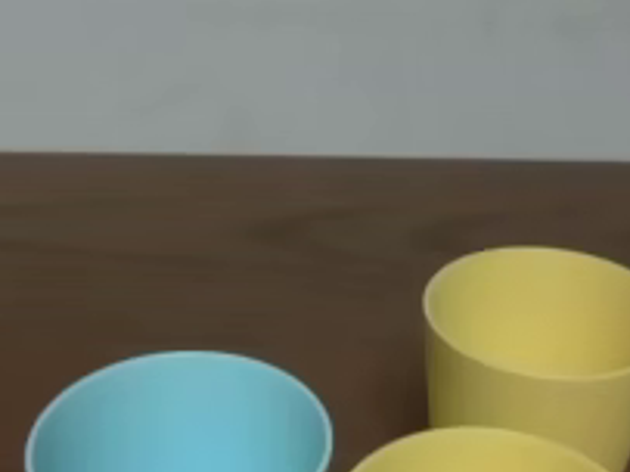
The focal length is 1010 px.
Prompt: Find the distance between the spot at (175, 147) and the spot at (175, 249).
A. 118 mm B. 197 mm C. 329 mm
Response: A.

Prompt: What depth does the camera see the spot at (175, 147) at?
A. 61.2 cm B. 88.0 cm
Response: A.

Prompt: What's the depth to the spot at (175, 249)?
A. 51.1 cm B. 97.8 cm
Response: A.

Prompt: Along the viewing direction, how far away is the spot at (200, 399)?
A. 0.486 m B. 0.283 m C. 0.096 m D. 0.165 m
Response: B.

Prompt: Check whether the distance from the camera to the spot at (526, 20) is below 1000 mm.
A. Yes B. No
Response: A.

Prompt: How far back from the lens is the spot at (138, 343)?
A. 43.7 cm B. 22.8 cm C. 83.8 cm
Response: A.

